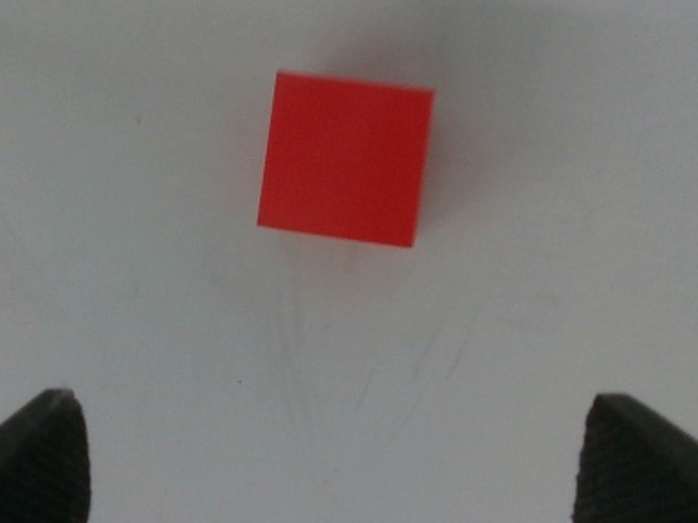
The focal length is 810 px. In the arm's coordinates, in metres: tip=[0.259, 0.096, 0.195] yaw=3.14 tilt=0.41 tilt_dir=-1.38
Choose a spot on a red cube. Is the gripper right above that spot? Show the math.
Red cube: at (347, 157)
Where the gripper would land: (347, 350)
Gap right in the image: about 0.001 m
Gap up in the image: about 0.064 m
Image right, in the arm's axes = (cos(yaw), sin(yaw)) = (cos(3.14), sin(3.14)) = (-1.000, 0.002)
Image up, in the arm's axes = (-sin(yaw), cos(yaw)) = (-0.002, -1.000)
Move = gap right * image right + gap up * image up = 0.001 * (-1.000, 0.002) + 0.064 * (-0.002, -1.000) = (-0.001, -0.064) m
New position = tip + move = (0.259, 0.096) + (-0.001, -0.064) = (0.258, 0.032) m
Length of the move = sqrt((-0.001)^2 + (-0.064)^2) = 0.064 m
Lined up (within 0.02 m)? 0.064 >= 0.02, so no
